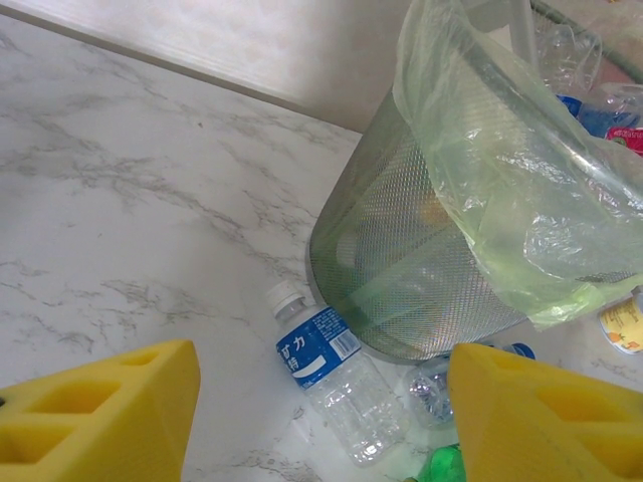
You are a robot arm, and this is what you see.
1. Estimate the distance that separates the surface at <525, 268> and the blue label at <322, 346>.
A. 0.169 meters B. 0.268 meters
A
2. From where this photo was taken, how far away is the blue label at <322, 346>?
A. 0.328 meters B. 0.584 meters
A
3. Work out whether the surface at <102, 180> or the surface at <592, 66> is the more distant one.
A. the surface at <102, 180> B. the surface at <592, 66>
A
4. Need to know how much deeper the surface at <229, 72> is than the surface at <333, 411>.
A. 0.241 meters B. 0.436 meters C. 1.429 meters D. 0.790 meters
A
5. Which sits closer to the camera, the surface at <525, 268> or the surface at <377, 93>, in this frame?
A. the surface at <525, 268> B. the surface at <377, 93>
A
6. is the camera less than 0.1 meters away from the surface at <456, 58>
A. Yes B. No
B
